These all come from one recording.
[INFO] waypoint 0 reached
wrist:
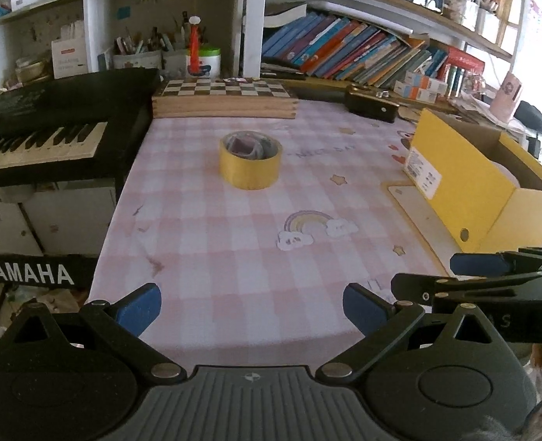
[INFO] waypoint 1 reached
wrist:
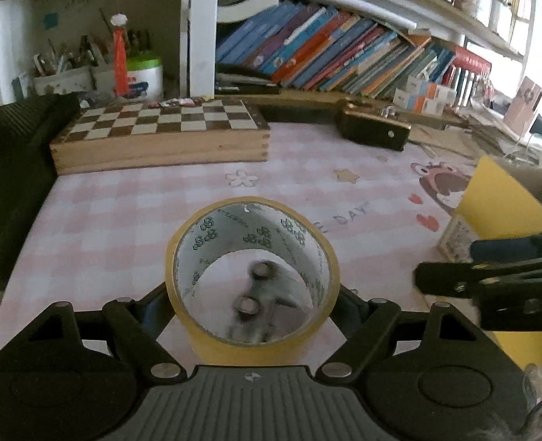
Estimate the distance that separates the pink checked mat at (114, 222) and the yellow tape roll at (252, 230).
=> 173 millimeters
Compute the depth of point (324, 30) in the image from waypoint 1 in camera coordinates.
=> 492 millimeters
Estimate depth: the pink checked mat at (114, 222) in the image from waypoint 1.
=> 258 millimeters
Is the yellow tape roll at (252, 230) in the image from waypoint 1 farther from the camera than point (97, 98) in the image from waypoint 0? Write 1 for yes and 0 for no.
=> 0
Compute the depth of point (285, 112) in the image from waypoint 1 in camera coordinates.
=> 525 millimeters
